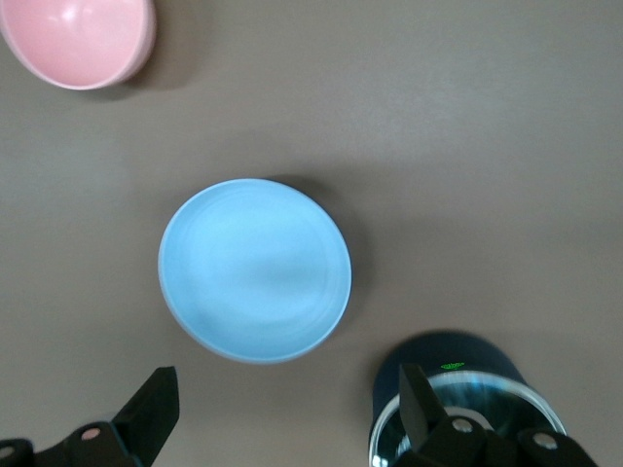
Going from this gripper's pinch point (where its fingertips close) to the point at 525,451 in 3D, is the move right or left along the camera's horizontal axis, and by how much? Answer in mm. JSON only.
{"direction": "right", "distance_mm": 64}

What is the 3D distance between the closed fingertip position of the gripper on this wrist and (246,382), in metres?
0.312

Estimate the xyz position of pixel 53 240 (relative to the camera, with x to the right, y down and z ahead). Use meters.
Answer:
(-0.306, 0.007, 0.438)

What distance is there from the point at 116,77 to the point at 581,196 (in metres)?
0.447

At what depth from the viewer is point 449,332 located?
1.309ft

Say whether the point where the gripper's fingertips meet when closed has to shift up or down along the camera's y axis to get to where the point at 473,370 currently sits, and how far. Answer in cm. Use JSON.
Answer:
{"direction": "down", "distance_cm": 6.1}

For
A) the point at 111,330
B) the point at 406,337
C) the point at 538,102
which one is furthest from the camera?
the point at 111,330

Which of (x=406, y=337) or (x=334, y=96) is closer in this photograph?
(x=334, y=96)

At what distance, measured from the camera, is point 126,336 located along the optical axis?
0.453 m

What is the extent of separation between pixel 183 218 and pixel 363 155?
19.2 centimetres

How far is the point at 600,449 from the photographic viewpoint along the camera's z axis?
40.4 centimetres

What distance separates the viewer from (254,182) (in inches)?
14.52

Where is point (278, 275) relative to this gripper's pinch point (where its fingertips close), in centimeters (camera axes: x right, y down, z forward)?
(-2.7, -1.6, 24.4)

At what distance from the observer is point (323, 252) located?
39.2 centimetres

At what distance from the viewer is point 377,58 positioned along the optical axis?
1.148ft

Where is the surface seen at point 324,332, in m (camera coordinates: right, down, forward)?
(0.011, 0.101, 0.393)

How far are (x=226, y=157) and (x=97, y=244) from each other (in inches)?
7.38

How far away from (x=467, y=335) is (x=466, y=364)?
0.169ft

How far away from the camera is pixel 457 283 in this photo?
1.267ft

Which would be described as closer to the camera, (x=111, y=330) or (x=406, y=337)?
(x=406, y=337)

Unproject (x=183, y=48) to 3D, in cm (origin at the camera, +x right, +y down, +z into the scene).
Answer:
(-13.0, -18.6, 37.2)

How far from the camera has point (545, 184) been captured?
0.354 m

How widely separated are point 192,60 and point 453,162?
276mm

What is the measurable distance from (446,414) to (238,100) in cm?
34.4

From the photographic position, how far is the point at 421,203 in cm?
37.6

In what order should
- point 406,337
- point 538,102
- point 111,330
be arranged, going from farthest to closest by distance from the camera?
point 111,330
point 406,337
point 538,102

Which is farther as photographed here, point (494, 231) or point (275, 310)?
point (275, 310)
